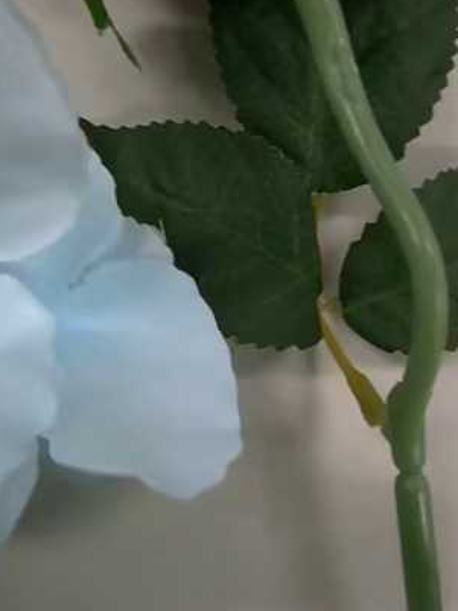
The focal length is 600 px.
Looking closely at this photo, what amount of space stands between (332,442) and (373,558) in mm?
24

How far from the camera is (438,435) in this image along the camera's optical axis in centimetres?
11.4

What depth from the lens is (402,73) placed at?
0.102 meters

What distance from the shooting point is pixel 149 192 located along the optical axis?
0.102 meters

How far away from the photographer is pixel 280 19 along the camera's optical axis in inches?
4.02

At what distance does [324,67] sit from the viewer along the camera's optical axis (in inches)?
3.26

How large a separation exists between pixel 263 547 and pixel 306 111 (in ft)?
0.258

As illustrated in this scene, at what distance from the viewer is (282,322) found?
10.4 cm

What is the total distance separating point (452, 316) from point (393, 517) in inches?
1.57

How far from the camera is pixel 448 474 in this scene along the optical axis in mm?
114

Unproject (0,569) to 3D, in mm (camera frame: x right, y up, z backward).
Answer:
(-41, -47, -105)

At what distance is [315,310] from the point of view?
0.351ft

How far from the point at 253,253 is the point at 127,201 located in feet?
0.076

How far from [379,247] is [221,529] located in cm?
5.9

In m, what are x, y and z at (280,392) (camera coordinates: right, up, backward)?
(0.010, -0.016, -0.112)

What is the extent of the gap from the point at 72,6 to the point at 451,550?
0.411 ft

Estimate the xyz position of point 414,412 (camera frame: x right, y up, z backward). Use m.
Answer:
(0.029, -0.017, -0.093)

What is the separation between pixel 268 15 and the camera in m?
0.102
